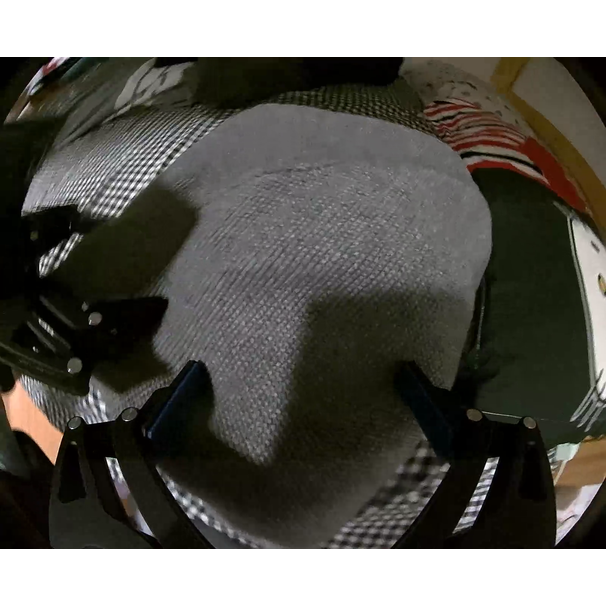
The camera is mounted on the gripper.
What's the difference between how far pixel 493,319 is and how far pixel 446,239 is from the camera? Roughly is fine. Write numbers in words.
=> Two centimetres
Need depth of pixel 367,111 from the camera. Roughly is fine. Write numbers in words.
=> Twenty-nine centimetres
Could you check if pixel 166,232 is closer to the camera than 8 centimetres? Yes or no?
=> No
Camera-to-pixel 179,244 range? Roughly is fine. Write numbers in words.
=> Fourteen centimetres
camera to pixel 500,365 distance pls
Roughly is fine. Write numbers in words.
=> Twelve centimetres
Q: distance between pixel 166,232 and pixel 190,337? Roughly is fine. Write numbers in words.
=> Eight centimetres
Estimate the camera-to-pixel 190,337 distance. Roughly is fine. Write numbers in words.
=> Twelve centimetres
